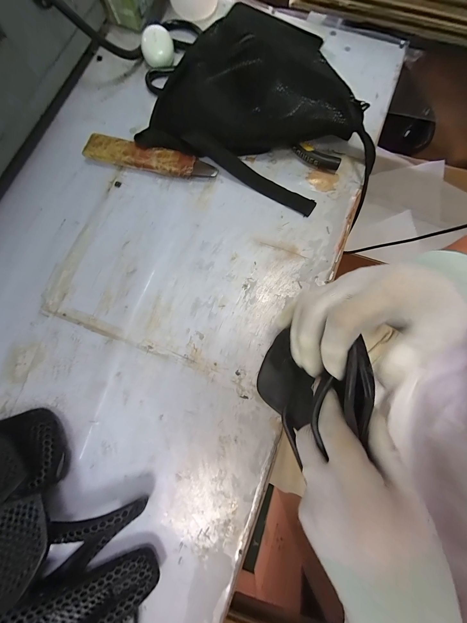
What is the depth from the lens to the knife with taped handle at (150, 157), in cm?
34.9
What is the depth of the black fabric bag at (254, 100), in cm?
32.0
